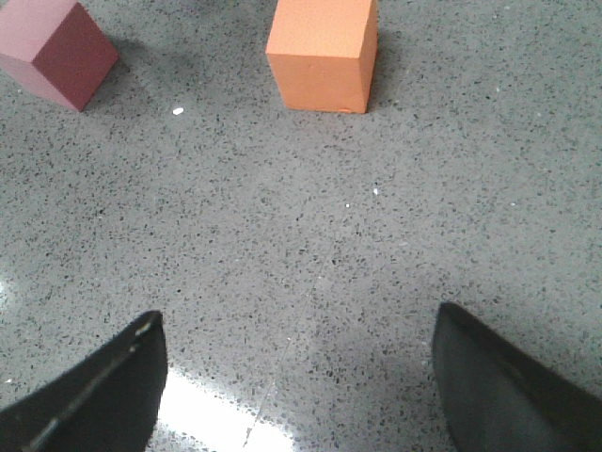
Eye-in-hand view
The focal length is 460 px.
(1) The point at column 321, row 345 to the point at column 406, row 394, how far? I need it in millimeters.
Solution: ~54 mm
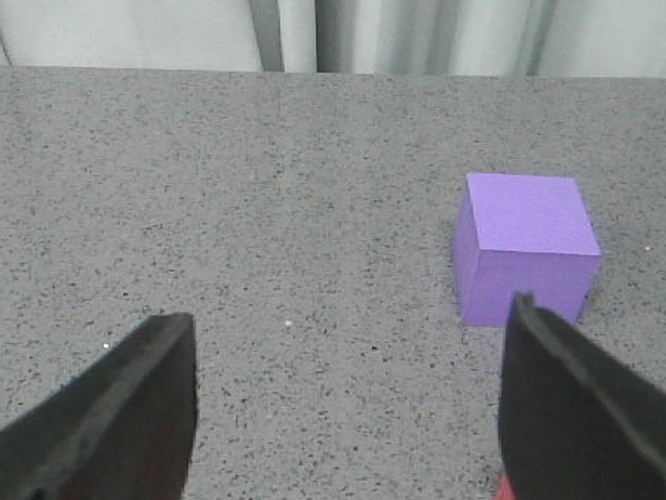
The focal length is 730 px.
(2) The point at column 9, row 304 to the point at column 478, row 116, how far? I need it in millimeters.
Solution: ~345 mm
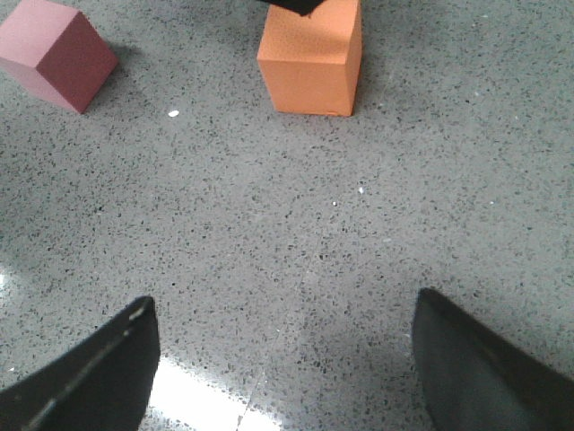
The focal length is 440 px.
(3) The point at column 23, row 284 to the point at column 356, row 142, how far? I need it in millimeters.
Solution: ~263 mm
